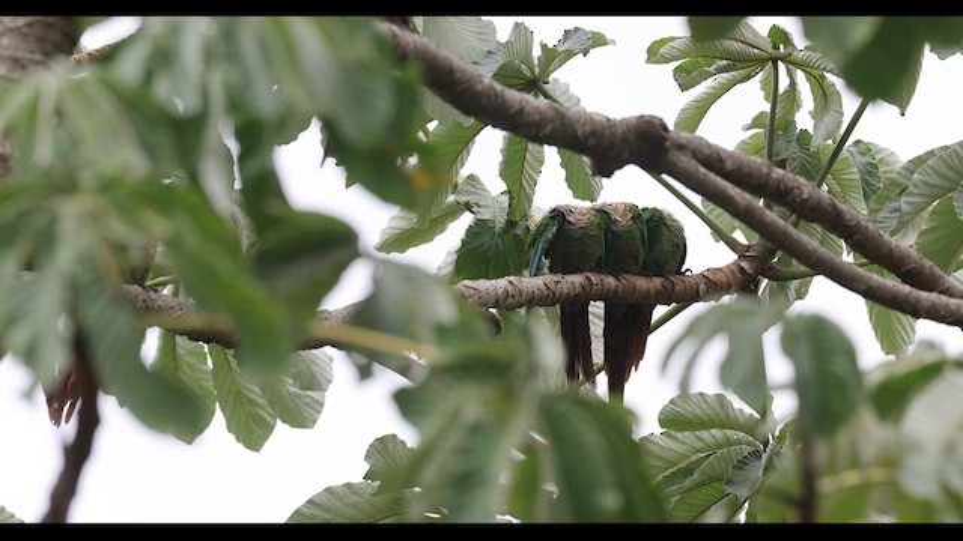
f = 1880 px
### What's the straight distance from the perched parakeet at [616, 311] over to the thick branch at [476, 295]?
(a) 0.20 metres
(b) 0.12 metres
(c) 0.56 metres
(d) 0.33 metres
c

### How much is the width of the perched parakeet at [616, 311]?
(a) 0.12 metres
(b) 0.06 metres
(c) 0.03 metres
b

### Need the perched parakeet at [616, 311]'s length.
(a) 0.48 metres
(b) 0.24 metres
b

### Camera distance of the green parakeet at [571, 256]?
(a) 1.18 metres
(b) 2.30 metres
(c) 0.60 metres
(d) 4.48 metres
b

